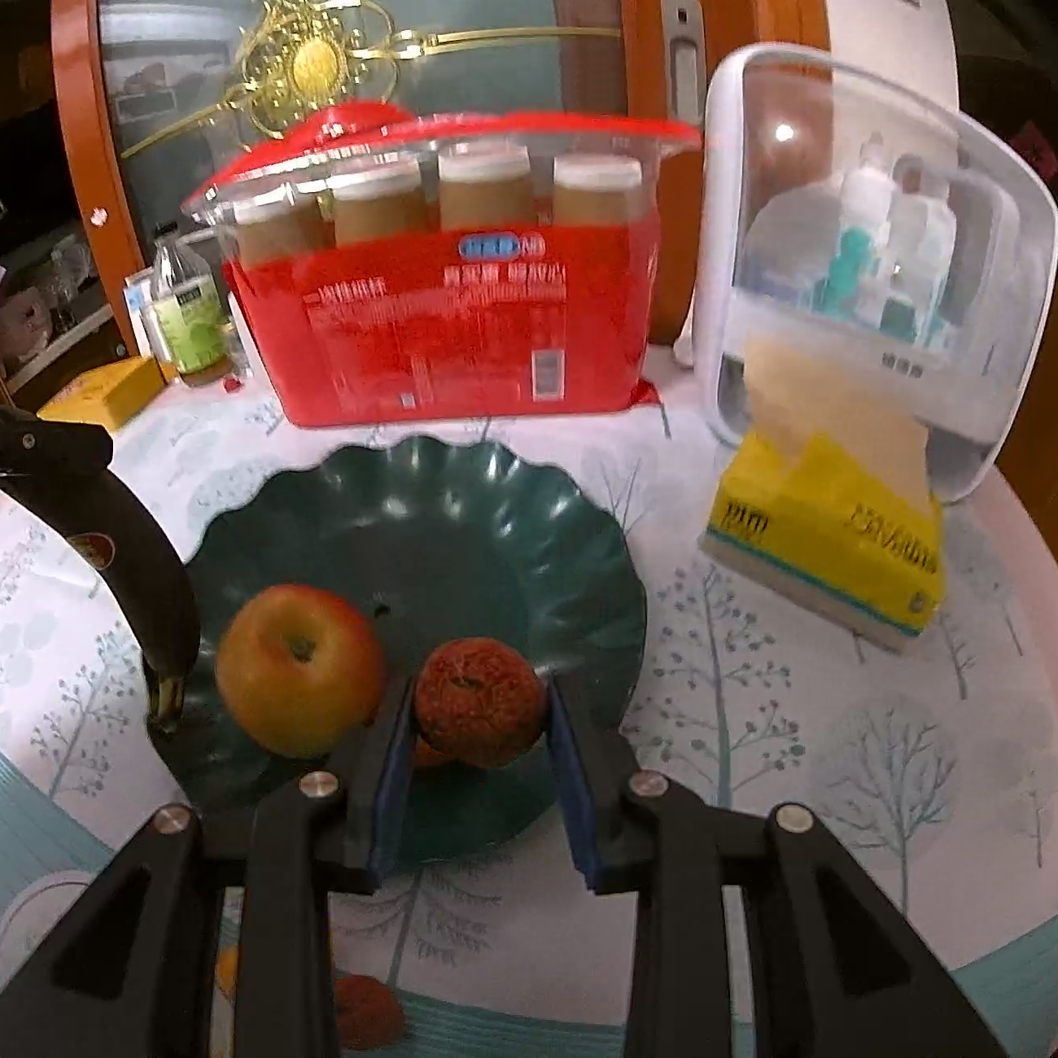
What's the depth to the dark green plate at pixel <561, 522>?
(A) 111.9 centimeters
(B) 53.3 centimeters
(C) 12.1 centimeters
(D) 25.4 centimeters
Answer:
D
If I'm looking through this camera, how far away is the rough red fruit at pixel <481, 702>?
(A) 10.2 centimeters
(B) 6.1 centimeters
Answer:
A
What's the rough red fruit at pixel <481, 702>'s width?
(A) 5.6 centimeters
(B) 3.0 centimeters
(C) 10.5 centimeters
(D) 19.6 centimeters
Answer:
B
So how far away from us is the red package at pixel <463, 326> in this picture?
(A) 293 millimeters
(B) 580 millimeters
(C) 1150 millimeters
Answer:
A
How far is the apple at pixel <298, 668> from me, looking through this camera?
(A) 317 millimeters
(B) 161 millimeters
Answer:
B
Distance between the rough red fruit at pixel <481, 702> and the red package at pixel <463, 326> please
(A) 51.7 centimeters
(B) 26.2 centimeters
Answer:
B
